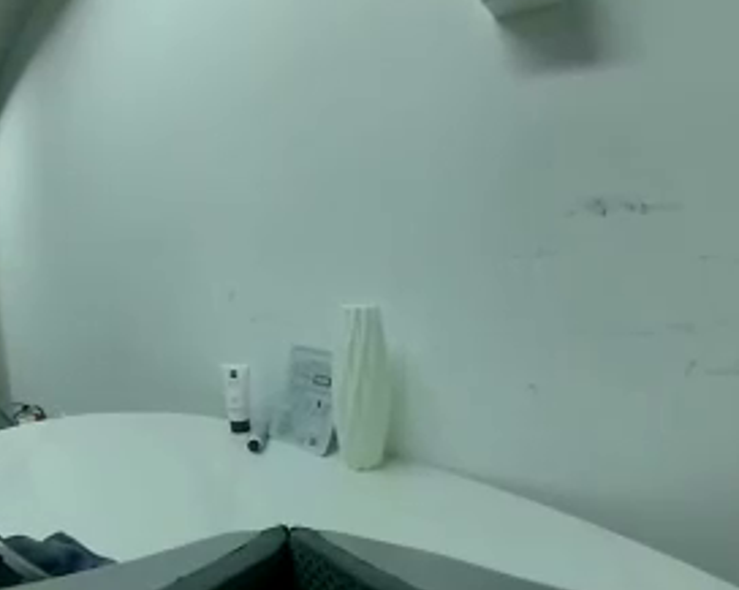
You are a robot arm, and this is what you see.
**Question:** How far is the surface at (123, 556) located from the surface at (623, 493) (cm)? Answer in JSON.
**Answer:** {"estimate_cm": 51.1}

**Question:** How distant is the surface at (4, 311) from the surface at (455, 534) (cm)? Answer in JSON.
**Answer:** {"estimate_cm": 284.7}

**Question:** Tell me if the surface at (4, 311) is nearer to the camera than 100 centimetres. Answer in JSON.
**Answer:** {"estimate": false}

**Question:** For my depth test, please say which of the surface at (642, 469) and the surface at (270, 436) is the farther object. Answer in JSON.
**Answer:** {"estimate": "surface at (270, 436)"}

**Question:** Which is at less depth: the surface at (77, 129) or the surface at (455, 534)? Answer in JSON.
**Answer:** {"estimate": "surface at (455, 534)"}

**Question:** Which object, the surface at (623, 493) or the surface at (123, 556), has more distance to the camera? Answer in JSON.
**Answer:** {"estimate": "surface at (623, 493)"}

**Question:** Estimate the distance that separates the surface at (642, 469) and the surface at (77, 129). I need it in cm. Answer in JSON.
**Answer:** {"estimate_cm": 160.7}

